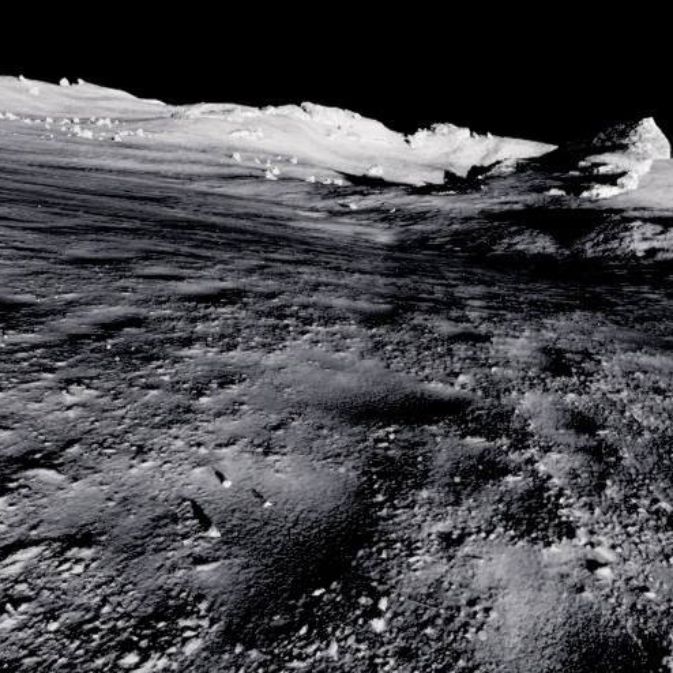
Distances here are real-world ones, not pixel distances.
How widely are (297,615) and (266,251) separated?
29.6 feet

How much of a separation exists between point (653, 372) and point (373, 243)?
19469 millimetres

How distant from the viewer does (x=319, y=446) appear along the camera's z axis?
2.70 meters

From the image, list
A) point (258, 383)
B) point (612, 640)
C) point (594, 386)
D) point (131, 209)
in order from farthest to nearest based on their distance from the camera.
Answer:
point (131, 209) → point (594, 386) → point (258, 383) → point (612, 640)

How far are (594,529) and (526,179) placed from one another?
6538cm

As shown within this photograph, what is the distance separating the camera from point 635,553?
7.40ft

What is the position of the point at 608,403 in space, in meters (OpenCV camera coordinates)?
(2.52, 0.63, 4.09)

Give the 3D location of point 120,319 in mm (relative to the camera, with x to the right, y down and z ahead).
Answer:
(-2077, -164, 4154)

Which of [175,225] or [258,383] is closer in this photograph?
[258,383]

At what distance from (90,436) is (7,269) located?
3919 millimetres

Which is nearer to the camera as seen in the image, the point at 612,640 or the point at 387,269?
the point at 612,640

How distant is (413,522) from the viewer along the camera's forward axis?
7.23 ft

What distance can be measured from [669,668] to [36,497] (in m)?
2.70

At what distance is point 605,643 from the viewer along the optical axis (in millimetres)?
1742

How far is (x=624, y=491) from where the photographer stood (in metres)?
2.78

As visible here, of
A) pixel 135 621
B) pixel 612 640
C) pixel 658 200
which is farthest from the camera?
pixel 658 200

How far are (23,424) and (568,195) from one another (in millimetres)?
55921

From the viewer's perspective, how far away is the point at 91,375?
305 centimetres

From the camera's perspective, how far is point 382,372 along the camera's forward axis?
3963 mm

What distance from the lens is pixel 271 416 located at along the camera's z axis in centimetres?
294

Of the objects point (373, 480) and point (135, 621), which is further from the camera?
point (373, 480)

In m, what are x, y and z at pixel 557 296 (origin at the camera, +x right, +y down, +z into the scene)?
(5.25, -0.95, 10.44)

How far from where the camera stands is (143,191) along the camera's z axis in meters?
29.6
